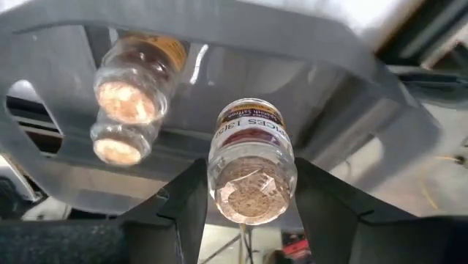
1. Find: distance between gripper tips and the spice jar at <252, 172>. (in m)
0.025 m
